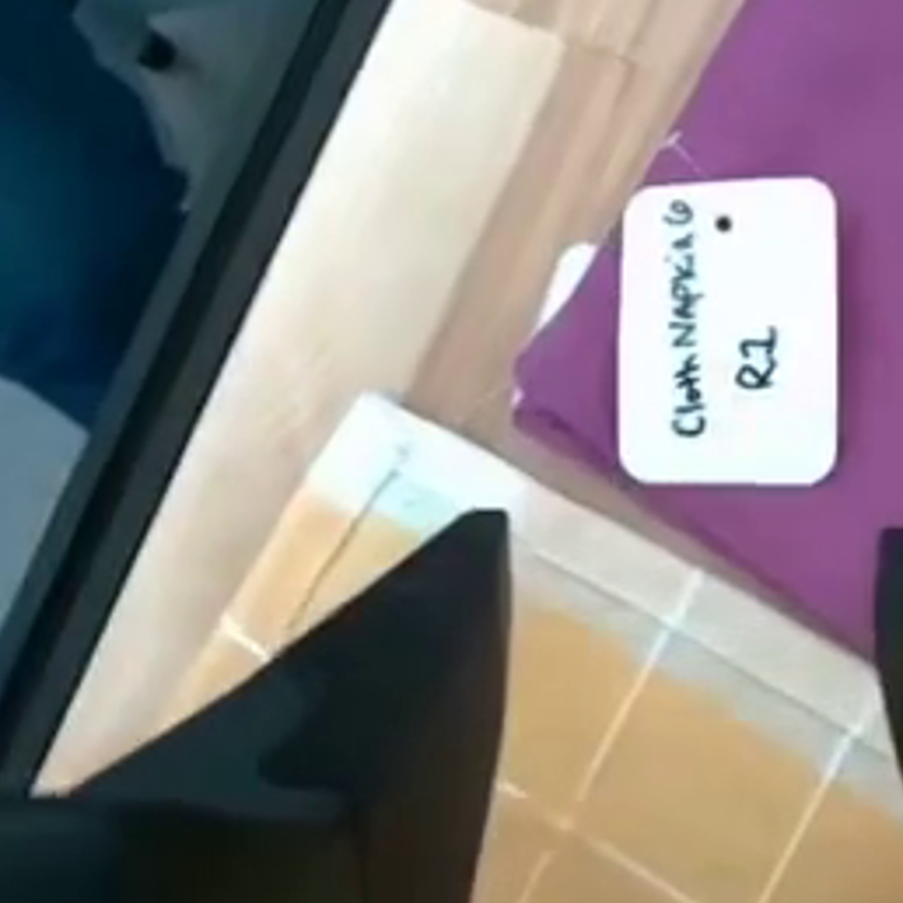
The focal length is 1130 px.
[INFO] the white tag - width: 3.5 cm.
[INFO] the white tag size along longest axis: 5.0 cm.
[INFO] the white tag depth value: 18.6 cm.
